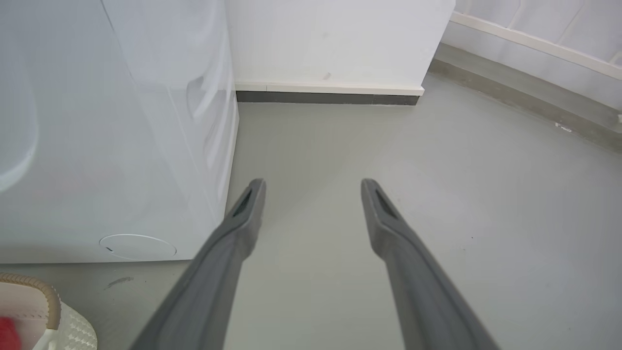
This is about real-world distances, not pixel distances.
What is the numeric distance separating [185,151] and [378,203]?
283 millimetres

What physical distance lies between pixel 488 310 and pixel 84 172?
691 millimetres

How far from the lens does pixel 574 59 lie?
1.056 m

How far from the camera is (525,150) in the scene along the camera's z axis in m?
0.833

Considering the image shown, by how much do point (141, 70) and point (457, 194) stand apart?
2.428ft

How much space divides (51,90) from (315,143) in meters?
0.619

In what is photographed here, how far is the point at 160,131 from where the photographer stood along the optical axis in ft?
0.785

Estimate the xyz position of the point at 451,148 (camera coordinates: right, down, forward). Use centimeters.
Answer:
(47.6, -7.9, 80.2)

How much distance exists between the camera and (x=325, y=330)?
0.417 meters

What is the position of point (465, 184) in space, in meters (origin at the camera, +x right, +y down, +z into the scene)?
(0.456, 0.037, 0.694)

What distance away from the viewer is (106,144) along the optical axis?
23.0 cm

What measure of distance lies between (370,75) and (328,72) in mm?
150

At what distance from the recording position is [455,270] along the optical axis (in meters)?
0.512

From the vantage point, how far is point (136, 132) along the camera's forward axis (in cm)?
22.5

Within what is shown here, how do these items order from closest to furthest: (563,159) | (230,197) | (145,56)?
(145,56) < (230,197) < (563,159)

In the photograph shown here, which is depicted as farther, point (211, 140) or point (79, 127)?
point (211, 140)

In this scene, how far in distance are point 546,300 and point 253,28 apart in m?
1.000

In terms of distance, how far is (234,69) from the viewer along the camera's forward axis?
804 millimetres

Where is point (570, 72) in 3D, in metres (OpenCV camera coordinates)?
(1.275, -0.486, 1.100)

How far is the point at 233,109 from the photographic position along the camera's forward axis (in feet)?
2.318

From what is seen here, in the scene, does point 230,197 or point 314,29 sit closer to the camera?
point 230,197

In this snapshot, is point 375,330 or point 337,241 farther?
point 337,241

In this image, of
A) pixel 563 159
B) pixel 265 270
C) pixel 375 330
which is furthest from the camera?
pixel 563 159
